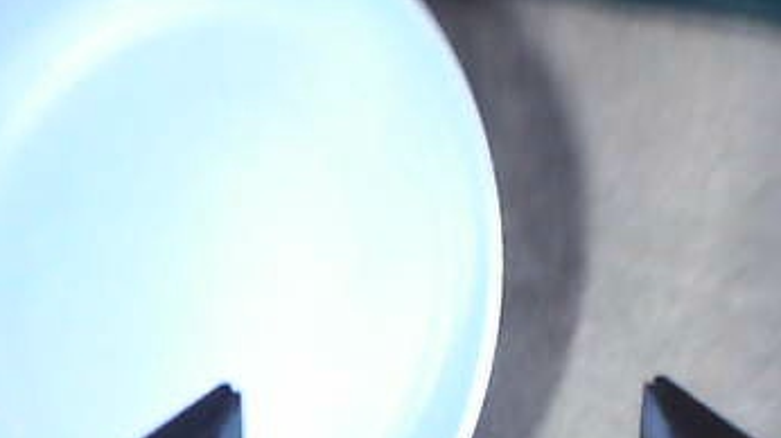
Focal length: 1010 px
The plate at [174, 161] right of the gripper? Nope
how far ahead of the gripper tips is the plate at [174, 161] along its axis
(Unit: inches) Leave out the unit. 6.4
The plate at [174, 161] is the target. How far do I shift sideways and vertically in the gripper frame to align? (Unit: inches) left: 3.0 / down: 1.2
